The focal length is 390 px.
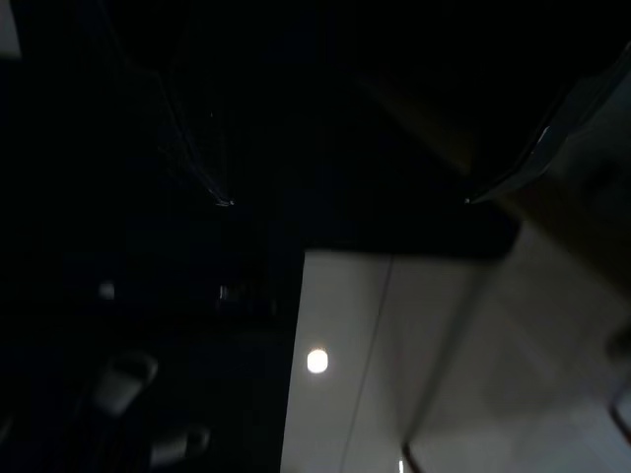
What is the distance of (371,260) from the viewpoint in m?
0.968

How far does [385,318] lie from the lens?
1.069 m

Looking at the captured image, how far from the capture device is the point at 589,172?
0.898m

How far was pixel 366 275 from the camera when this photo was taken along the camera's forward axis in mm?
988

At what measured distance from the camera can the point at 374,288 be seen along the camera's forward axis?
1012mm

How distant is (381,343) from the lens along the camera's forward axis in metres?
1.116

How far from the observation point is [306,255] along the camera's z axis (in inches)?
37.22

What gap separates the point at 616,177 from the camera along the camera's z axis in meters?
0.901

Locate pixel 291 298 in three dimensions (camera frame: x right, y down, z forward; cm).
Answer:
(-6.4, 13.8, 99.1)

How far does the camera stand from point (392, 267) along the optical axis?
3.229ft
